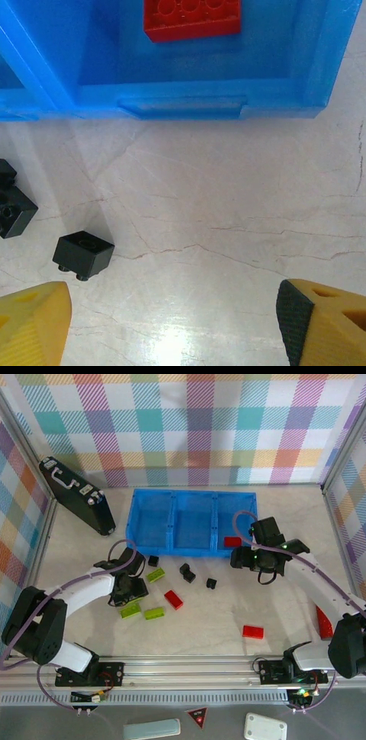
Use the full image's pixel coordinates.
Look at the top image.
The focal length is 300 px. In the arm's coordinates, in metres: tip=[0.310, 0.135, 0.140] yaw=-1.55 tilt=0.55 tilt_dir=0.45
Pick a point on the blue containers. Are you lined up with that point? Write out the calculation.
Blue containers: pixel (158, 100)
Going straight down, the gripper lands at: (216, 237)
Gap right in the image: about -0.025 m
Gap up in the image: about 0.086 m
Image right, in the arm's axes = (cos(yaw), sin(yaw)) = (cos(-1.55), sin(-1.55)) = (0.021, -1.000)
Image up, in the arm's axes = (-sin(yaw), cos(yaw)) = (1.000, 0.021)
Move = gap right * image right + gap up * image up = -0.025 * (0.021, -1.000) + 0.086 * (1.000, 0.021) = (0.085, 0.027) m
Goal = tip + move = (0.310, 0.135) + (0.085, 0.027) = (0.395, 0.162) m
Length of the move = sqrt(0.085^2 + 0.027^2) = 0.089 m
Lined up (within 0.02 m)? 0.089 >= 0.02, so no
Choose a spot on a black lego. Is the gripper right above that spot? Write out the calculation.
Black lego: pixel (83, 254)
Going straight down, the gripper lands at: (216, 237)
Gap right in the image: about -0.090 m
Gap up in the image: about -0.010 m
Image right, in the arm's axes = (cos(yaw), sin(yaw)) = (cos(-1.55), sin(-1.55)) = (0.021, -1.000)
Image up, in the arm's axes = (-sin(yaw), cos(yaw)) = (1.000, 0.021)
Move = gap right * image right + gap up * image up = -0.090 * (0.021, -1.000) + (-0.010) * (1.000, 0.021) = (-0.012, 0.090) m
Goal = tip + move = (0.310, 0.135) + (-0.012, 0.090) = (0.298, 0.225) m
Length of the move = sqrt((-0.012)^2 + 0.090^2) = 0.091 m
Lined up (within 0.02 m)? 0.091 >= 0.02, so no
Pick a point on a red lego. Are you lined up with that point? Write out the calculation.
Red lego: pixel (192, 17)
Going straight down, the gripper lands at: (216, 237)
Gap right in the image: about -0.011 m
Gap up in the image: about 0.148 m
Image right, in the arm's axes = (cos(yaw), sin(yaw)) = (cos(-1.55), sin(-1.55)) = (0.021, -1.000)
Image up, in the arm's axes = (-sin(yaw), cos(yaw)) = (1.000, 0.021)
Move = gap right * image right + gap up * image up = -0.011 * (0.021, -1.000) + 0.148 * (1.000, 0.021) = (0.148, 0.014) m
Goal = tip + move = (0.310, 0.135) + (0.148, 0.014) = (0.458, 0.149) m
Length of the move = sqrt(0.148^2 + 0.014^2) = 0.149 m
Lined up (within 0.02 m)? 0.149 >= 0.02, so no
